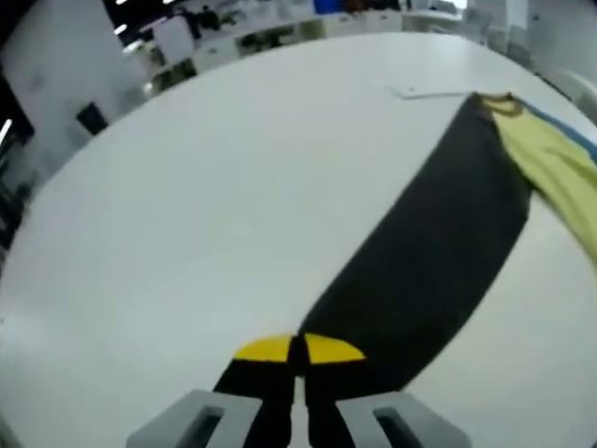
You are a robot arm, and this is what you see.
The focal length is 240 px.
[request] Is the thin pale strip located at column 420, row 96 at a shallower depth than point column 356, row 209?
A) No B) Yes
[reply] A)
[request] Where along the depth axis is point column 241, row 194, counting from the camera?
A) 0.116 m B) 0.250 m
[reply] B)
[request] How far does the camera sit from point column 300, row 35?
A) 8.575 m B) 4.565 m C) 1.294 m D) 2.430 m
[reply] D)
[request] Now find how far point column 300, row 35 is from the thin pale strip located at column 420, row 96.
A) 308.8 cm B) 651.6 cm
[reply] A)
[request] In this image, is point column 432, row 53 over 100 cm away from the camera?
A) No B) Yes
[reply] A)
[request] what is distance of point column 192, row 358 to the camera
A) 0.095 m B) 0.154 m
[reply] B)
